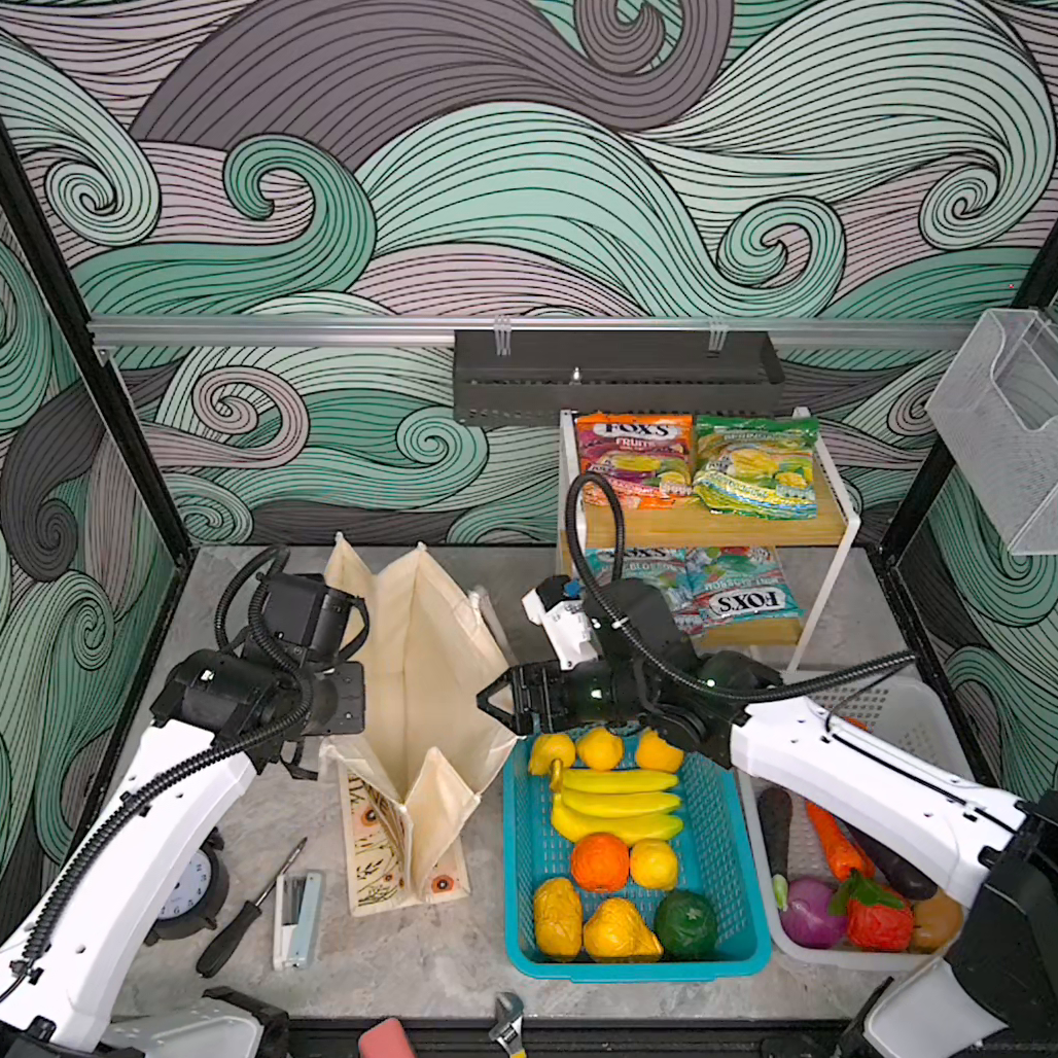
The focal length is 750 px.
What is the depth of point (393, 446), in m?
1.134
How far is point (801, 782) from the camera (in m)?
0.535
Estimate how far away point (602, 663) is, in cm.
69.2
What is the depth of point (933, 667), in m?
1.149
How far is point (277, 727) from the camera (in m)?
0.486
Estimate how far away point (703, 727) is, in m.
0.574
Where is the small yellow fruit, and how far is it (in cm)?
(655, 866), 83.9 cm
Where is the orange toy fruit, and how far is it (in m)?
(600, 861), 0.832 m
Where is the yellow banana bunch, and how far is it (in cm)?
(633, 805), 90.5 cm
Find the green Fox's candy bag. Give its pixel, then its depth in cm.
(747, 465), 79.3 cm
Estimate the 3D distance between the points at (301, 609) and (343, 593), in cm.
4.0
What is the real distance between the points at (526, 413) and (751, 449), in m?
0.357
